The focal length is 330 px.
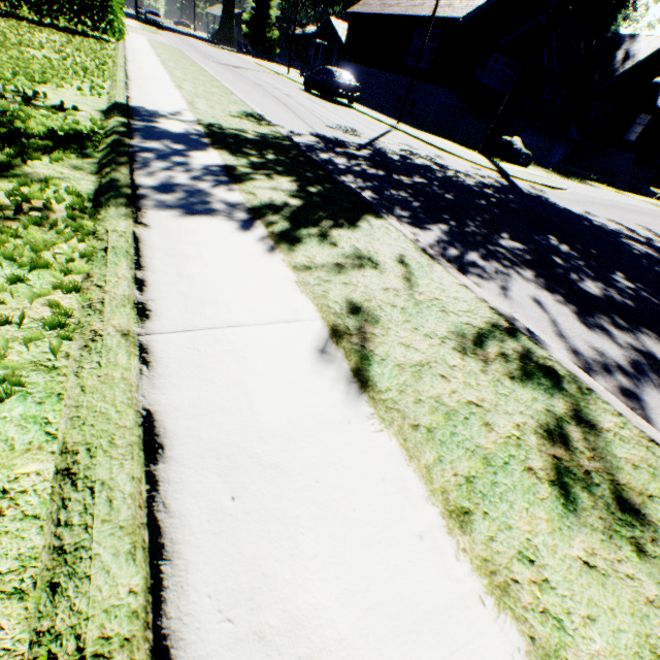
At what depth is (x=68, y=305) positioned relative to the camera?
2068 millimetres

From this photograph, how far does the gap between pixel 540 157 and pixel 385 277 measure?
1486 inches

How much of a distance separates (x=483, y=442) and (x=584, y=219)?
1117cm

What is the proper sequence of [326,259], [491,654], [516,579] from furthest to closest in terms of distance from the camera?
[326,259] → [516,579] → [491,654]

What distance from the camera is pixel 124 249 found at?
2.51 m

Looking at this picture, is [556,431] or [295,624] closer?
[295,624]

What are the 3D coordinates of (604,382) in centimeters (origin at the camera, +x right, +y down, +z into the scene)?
(251, 48, 302)

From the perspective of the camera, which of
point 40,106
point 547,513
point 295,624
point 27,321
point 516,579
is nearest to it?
point 295,624

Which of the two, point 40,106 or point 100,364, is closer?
point 100,364

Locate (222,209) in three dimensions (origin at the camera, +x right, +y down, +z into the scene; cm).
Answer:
(-116, -129, 355)

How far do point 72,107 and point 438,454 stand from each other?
7.24 m

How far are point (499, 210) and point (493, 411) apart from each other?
7.12m

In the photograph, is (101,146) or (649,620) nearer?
(649,620)

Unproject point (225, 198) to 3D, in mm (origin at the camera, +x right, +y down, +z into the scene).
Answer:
(-1211, -1521, 3818)

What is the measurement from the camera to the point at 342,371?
2092 millimetres

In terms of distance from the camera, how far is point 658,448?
229 cm

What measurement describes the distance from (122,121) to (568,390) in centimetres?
685

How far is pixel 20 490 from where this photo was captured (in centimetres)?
127

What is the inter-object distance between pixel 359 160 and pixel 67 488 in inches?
340

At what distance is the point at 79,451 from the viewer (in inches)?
54.3

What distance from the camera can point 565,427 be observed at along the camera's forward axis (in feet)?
7.25

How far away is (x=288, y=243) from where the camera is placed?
3.30 metres

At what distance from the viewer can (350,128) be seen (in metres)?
12.7
